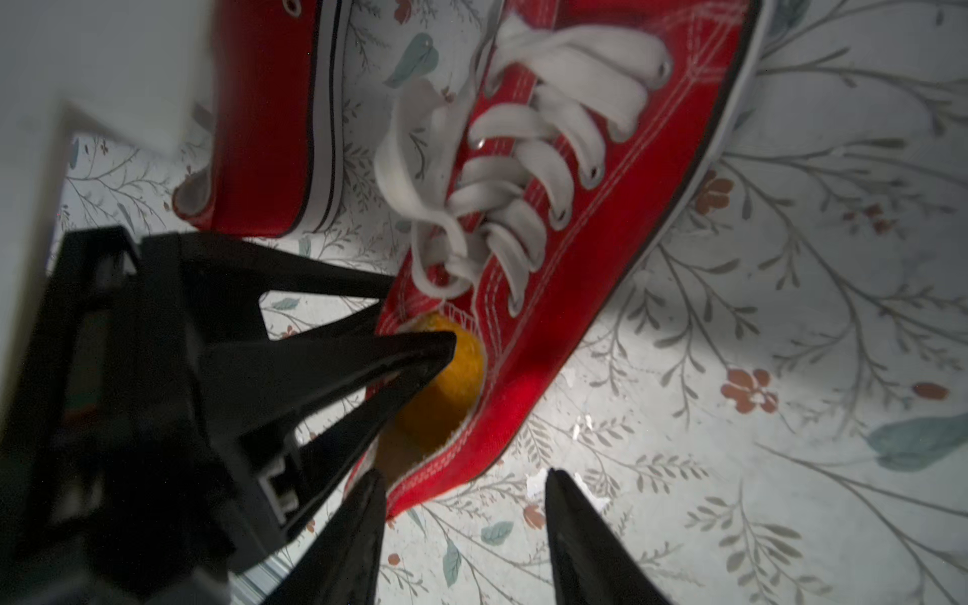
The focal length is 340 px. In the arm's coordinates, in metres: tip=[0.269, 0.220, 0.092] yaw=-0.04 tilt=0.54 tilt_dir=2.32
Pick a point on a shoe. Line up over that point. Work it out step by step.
Shoe: pixel (583, 129)
Going straight down, the gripper lands at: (517, 419)
Gap right in the image ≈ 0.024 m
Gap up in the image ≈ 0.096 m
Image right, in the arm's axes = (cos(yaw), sin(yaw)) = (cos(-0.04), sin(-0.04)) = (0.999, -0.040)
Image up, in the arm's axes = (-sin(yaw), cos(yaw)) = (0.040, 0.999)
Move = gap right × image right + gap up × image up = 0.024 × (0.999, -0.040) + 0.096 × (0.040, 0.999) = (0.028, 0.095) m
New position = tip + move = (0.269, 0.220) + (0.028, 0.095) = (0.297, 0.315) m
Distance to move = √(0.028² + 0.095²) = 0.099 m
Lined up already (within 0.02 m)? 0.099 ≥ 0.02, so no
